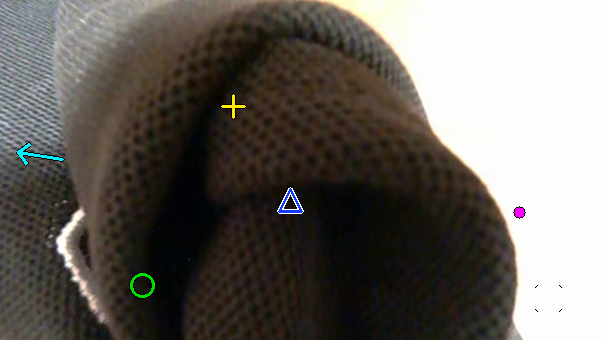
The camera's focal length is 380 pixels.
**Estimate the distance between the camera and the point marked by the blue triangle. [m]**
0.054 m.

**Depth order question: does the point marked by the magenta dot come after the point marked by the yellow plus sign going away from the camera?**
Yep.

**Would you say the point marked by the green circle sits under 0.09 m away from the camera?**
Yep.

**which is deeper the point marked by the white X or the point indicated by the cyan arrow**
The point marked by the white X.

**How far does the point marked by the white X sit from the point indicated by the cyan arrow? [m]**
0.357 m.

